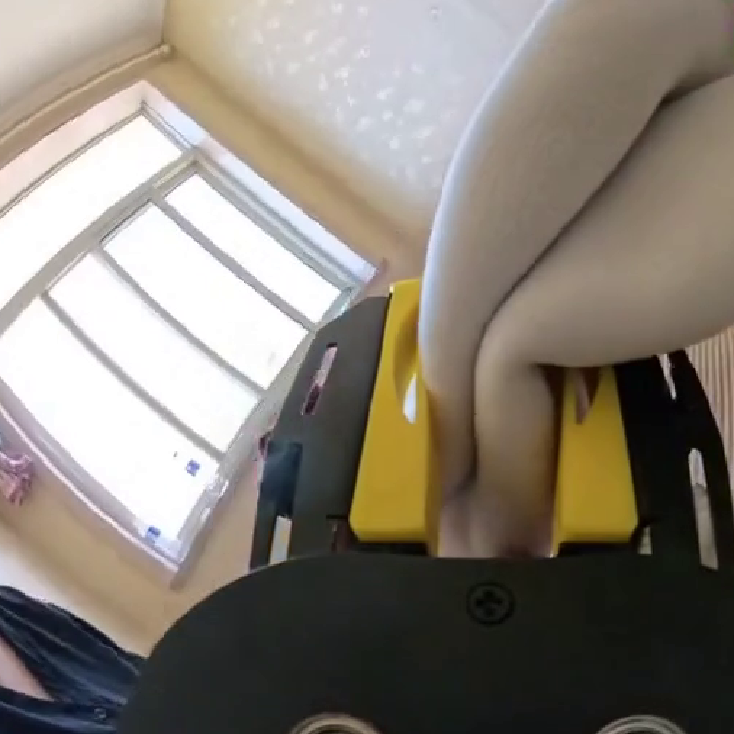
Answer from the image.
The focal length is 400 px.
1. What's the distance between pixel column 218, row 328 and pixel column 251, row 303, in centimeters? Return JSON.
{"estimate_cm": 23.2}
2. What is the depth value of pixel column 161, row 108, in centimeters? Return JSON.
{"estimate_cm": 220.5}
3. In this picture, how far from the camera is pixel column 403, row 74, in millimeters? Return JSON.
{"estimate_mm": 1569}
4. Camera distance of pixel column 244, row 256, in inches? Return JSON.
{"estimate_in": 91.5}
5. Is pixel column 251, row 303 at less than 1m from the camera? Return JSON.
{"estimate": false}
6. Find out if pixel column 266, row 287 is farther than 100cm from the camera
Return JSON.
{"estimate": true}
